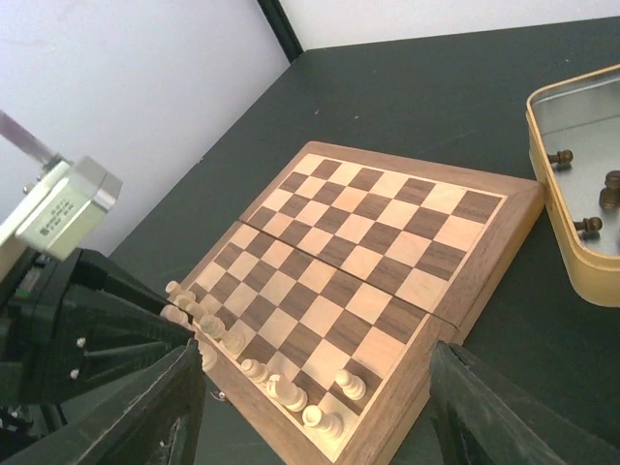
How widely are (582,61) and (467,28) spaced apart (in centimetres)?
21.3

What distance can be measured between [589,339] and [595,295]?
0.029 metres

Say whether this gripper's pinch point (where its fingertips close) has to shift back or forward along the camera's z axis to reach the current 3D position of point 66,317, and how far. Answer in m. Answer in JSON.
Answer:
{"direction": "forward", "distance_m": 0.091}

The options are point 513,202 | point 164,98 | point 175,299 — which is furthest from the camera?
point 164,98

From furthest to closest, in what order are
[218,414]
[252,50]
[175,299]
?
[252,50]
[175,299]
[218,414]

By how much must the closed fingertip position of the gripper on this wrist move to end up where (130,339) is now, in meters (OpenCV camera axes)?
(-0.105, 0.028, 0.123)

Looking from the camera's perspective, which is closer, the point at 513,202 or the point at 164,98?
the point at 513,202

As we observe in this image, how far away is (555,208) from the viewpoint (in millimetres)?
271

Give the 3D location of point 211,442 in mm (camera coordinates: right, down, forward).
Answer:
(-81, 178, 321)

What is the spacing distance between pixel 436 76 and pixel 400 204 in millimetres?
256

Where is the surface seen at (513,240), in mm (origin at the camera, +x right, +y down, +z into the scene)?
(159, 5, 289)

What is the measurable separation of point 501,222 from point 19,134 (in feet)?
1.049

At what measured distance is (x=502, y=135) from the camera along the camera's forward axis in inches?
15.26

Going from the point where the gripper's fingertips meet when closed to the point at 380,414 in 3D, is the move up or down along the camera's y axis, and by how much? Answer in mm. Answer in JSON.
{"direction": "down", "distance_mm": 86}

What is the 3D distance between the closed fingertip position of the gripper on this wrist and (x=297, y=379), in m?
0.215

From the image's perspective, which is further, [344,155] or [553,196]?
[344,155]

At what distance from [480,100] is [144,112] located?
543 mm

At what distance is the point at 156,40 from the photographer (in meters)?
0.650

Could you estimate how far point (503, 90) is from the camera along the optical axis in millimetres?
431

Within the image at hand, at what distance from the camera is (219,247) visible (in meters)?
0.445

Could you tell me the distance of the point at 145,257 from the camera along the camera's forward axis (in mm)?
561

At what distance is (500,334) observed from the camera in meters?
0.270

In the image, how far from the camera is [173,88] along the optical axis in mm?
692

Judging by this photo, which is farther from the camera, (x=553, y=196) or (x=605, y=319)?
(x=553, y=196)

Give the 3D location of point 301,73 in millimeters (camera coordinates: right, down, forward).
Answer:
(-8, -306, 722)

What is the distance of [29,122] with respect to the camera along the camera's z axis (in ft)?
1.843

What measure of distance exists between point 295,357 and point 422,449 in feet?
0.366
